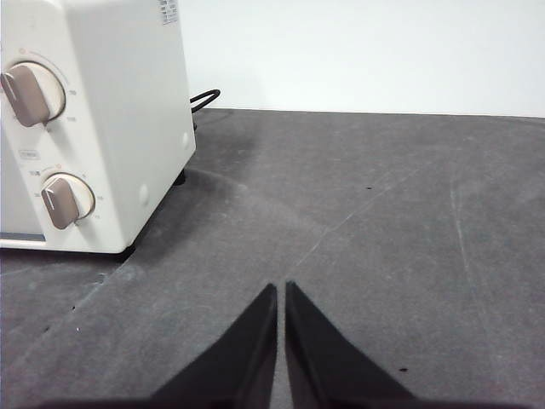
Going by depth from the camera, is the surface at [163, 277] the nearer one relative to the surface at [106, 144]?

no

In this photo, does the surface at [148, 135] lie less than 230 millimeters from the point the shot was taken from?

no

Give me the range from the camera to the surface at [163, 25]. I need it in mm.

350

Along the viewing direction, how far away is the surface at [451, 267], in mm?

327

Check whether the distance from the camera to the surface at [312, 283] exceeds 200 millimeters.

yes

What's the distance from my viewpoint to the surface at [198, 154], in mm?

531

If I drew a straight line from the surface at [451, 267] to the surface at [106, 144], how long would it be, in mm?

287

